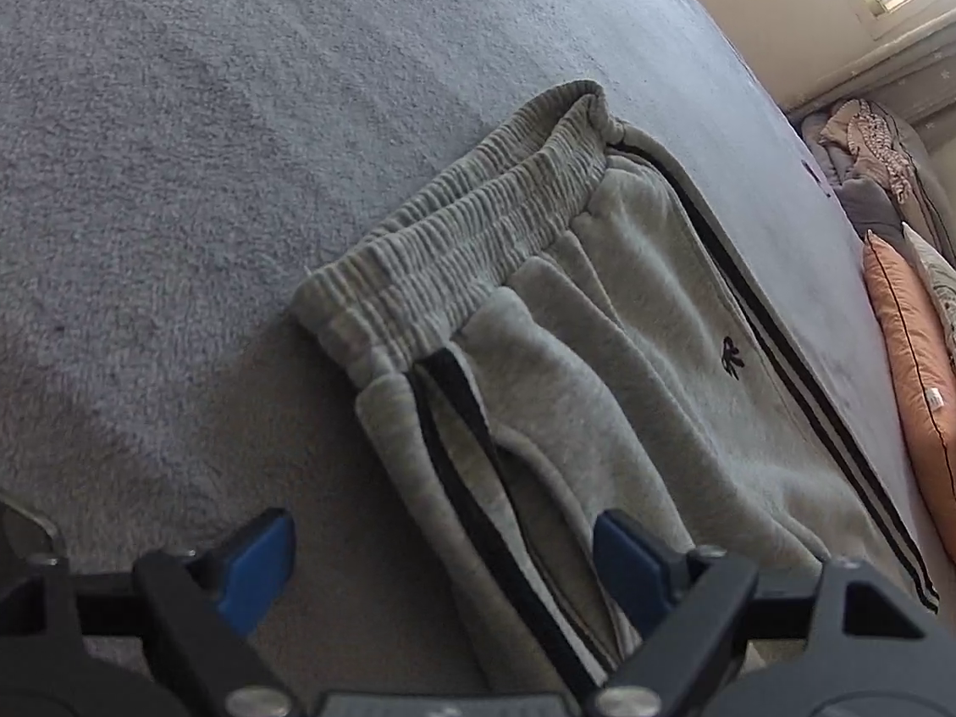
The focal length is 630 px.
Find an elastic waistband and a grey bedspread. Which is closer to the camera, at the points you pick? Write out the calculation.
Elastic waistband: at (379, 309), depth ≈ 18.4 cm
Grey bedspread: at (224, 22), depth ≈ 21.8 cm
Compare the depths: 18.4 < 21.8
Closer: elastic waistband
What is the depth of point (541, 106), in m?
0.309
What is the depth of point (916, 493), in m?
0.766
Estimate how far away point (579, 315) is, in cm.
24.5
